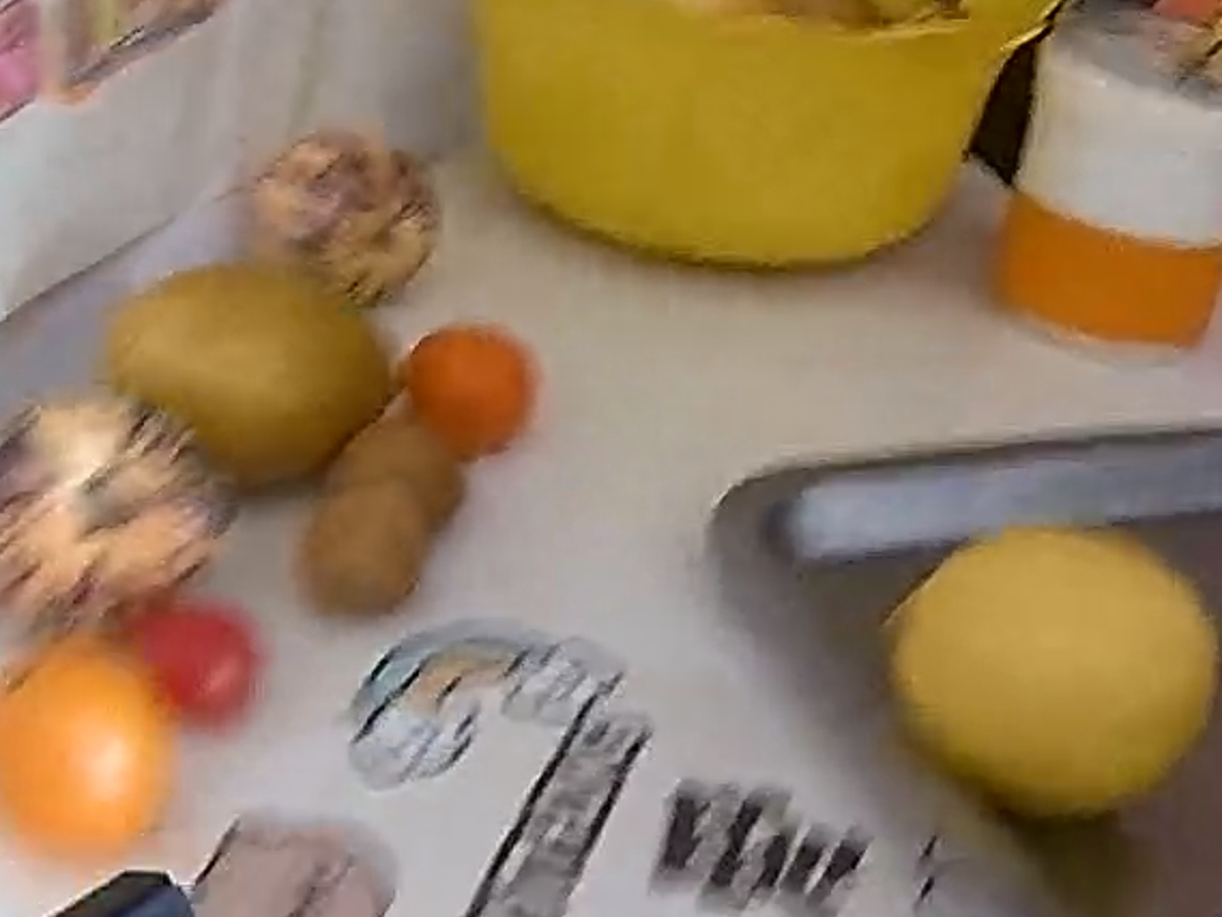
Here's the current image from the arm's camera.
Tearing strips off a print of this image starting at its bottom, which of the round lemon or the small mandarin at pixel (x=467, y=391) is torn away first? The round lemon.
Imagine walking toward the camera from a point far beyond both objects along its line of sight. Which would you reach first, the white-and-orange jar or the round lemon? The white-and-orange jar.
If you cropped inward from the left edge of this photo, which would be cut off first, the small mandarin at pixel (x=467, y=391) or the yellow-green fruit at pixel (x=248, y=370)? The yellow-green fruit.
For a time-of-flight sensor at the lens, would the white-and-orange jar or the yellow-green fruit at pixel (x=248, y=370) return its echo later? Answer the yellow-green fruit at pixel (x=248, y=370) or the white-and-orange jar. The white-and-orange jar.
Suppose the camera faces due south. Is the white-and-orange jar on the east or west side of the small mandarin at pixel (x=467, y=391)? West.
Panning which way, left or right, would be sensible if you want the white-and-orange jar centred in the shot? Right.
